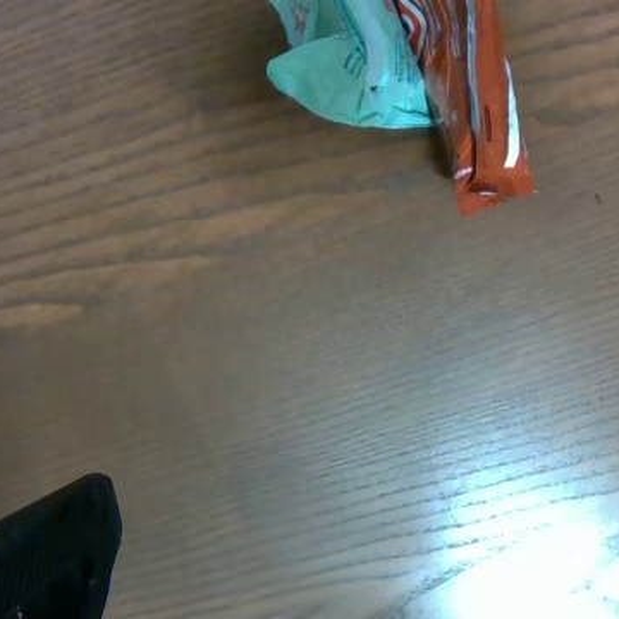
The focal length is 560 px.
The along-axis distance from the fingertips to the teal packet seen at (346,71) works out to 17.3 centimeters.
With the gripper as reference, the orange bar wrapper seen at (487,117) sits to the right.
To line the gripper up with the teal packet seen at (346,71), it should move 1.2 centimeters left and 6.0 centimeters up.
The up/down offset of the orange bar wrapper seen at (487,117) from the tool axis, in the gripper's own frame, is 4.2 centimeters up.
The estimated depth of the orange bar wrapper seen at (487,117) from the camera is 22.9 centimeters.
